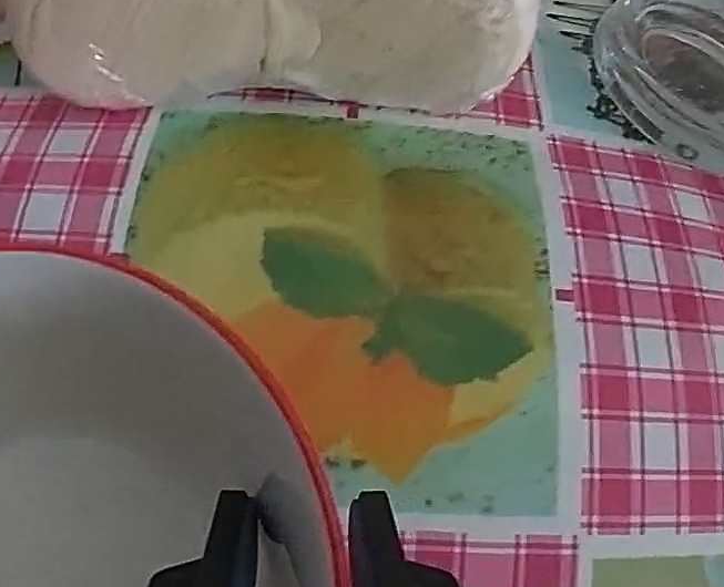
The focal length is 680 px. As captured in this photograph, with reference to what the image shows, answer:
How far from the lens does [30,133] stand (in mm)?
189

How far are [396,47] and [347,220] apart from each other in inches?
1.95

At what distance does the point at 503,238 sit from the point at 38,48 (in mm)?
140

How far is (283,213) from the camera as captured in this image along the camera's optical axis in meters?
0.181

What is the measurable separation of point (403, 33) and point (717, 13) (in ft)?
0.329

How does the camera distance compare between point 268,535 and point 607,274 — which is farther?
point 607,274

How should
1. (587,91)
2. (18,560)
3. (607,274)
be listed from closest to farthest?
1. (18,560)
2. (607,274)
3. (587,91)

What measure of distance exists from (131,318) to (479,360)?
0.294 ft

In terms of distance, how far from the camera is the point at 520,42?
173mm

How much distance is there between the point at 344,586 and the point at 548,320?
0.108 m

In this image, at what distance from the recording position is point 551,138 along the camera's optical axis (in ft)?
0.683

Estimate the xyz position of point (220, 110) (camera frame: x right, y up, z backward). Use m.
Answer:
(-0.042, 0.055, -0.197)

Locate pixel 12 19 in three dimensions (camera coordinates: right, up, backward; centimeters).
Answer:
(-9.5, 7.8, -16.1)

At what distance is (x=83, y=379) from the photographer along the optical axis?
0.412ft

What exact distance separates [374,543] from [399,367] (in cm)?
7.1

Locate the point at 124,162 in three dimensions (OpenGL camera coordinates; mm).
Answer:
(-67, 38, -185)

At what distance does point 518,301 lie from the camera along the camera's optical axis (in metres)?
0.176

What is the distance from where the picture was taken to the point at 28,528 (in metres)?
0.131

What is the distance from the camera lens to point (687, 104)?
0.671ft

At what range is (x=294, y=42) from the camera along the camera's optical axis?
176 millimetres

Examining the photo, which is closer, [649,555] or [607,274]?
[649,555]

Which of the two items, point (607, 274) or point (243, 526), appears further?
point (607, 274)

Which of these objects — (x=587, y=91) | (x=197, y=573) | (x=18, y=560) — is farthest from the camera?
(x=587, y=91)
